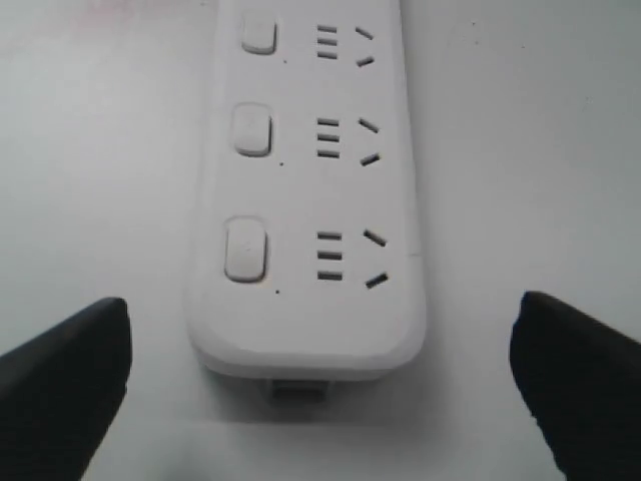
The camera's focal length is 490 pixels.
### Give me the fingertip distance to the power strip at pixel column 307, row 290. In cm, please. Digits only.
2.6

